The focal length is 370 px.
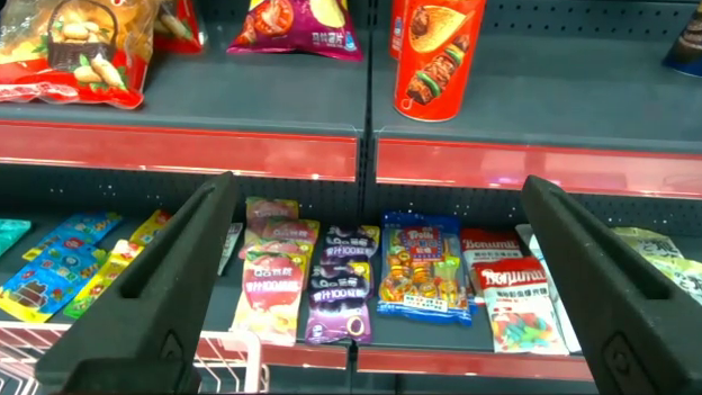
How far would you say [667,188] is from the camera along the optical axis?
1.063ft

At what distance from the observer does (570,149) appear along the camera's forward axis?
319mm

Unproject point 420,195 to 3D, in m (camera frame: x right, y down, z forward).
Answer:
(0.145, -0.004, 0.765)

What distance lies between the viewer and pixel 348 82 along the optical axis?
40.6cm

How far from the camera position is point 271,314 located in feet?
2.034

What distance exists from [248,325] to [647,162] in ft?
1.896

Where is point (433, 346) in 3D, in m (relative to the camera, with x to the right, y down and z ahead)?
(0.138, 0.246, 0.604)

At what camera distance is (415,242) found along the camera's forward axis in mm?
713

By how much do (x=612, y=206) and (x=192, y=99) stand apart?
0.848m

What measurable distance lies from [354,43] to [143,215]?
25.93 inches

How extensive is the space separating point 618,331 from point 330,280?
611 millimetres

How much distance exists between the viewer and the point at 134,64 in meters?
0.373

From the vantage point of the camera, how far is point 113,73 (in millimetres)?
353

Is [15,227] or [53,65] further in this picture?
[15,227]

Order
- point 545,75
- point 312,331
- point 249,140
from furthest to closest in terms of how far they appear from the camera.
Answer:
point 312,331 → point 545,75 → point 249,140

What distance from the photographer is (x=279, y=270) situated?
0.662 m

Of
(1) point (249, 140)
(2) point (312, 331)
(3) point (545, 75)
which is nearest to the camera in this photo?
(1) point (249, 140)

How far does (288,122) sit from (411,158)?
4.48 inches

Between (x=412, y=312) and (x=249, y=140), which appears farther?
(x=412, y=312)

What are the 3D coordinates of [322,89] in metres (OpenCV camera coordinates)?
(-0.030, -0.114, 0.392)

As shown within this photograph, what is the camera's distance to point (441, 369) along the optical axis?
620 millimetres

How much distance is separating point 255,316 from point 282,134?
40.4 cm

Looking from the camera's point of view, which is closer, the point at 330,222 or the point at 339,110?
the point at 339,110
